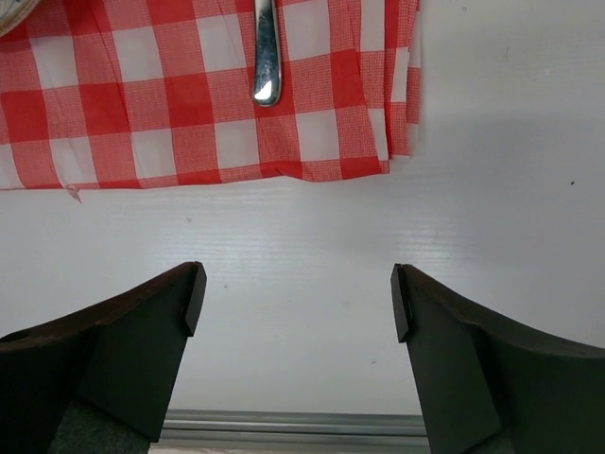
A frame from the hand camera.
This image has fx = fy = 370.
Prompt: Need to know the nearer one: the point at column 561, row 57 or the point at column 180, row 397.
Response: The point at column 561, row 57.

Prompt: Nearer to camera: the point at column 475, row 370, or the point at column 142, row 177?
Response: The point at column 475, row 370.

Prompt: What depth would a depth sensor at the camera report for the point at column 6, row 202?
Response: Roughly 0.295 meters.

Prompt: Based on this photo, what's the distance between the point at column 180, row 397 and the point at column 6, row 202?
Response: Roughly 0.227 meters.

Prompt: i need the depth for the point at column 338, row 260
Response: Roughly 0.287 meters.

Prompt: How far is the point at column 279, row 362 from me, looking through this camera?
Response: Roughly 0.328 meters.

